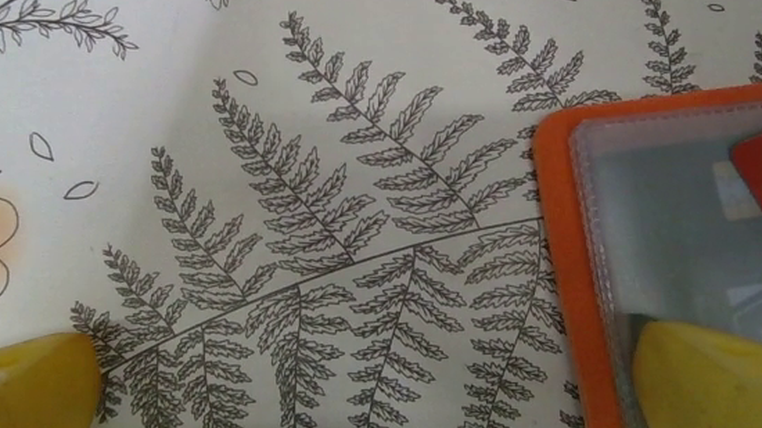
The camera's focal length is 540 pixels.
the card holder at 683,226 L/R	right
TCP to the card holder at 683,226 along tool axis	0.015 m
